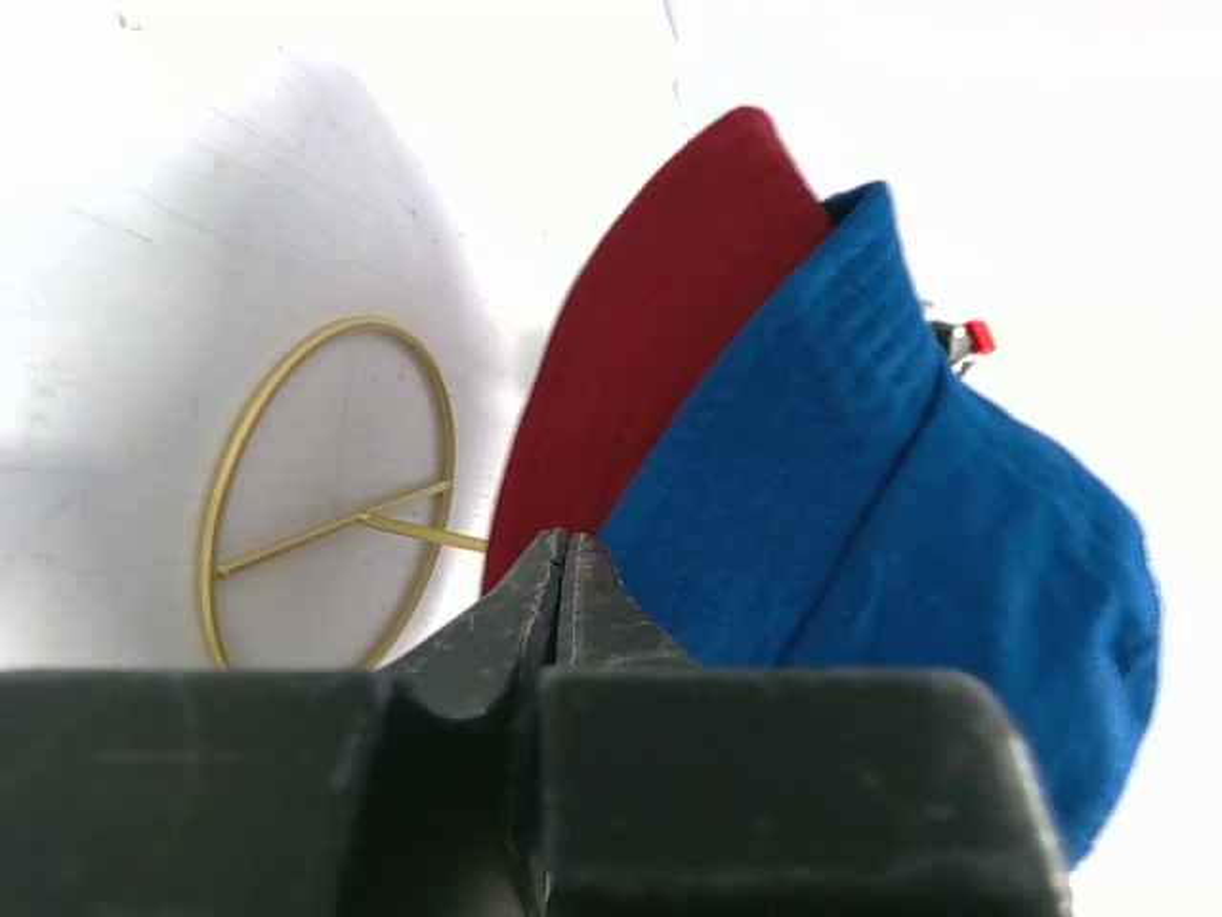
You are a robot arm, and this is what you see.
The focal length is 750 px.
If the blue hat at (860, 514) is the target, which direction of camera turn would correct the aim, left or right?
right

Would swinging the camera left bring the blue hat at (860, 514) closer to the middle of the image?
no

